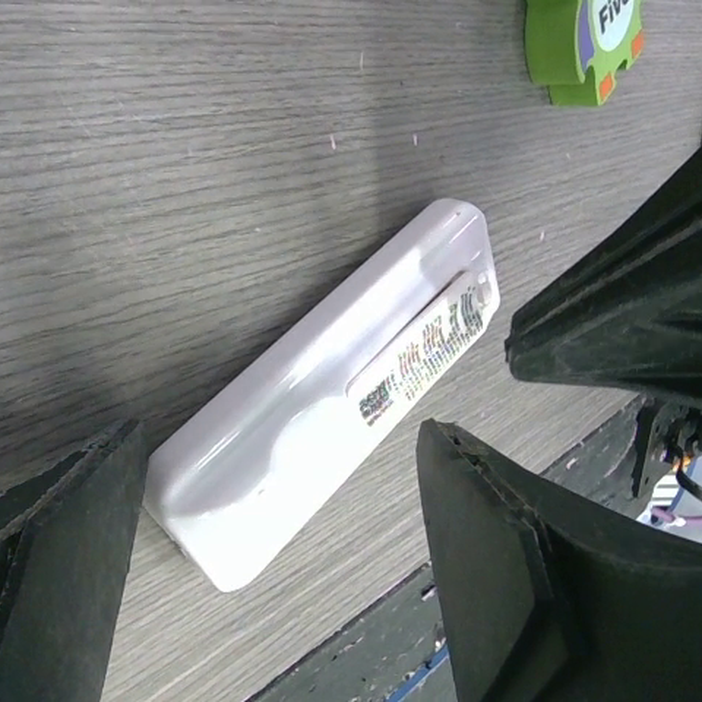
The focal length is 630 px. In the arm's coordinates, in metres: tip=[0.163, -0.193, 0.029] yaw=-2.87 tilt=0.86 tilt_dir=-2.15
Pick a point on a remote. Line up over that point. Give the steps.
Remote: at (326, 397)
Going straight down, the gripper lands at: (266, 419)
Offset right in the image ≈ 0.018 m
Offset up in the image ≈ 0.001 m
Image right, in the arm's axes = (cos(yaw), sin(yaw)) = (cos(-2.87), sin(-2.87)) = (-0.963, -0.268)
Image up, in the arm's axes = (-sin(yaw), cos(yaw)) = (0.268, -0.963)
Move = offset right × image right + offset up × image up = 0.018 × (-0.963, -0.268) + 0.001 × (0.268, -0.963) = (-0.017, -0.006) m
New position = tip + move = (0.163, -0.193) + (-0.017, -0.006) = (0.146, -0.199) m
Distance to move = √((-0.017)² + (-0.006)²) = 0.018 m
Lined up before moving (within 0.02 m)? 0.018 < 0.02, so yes
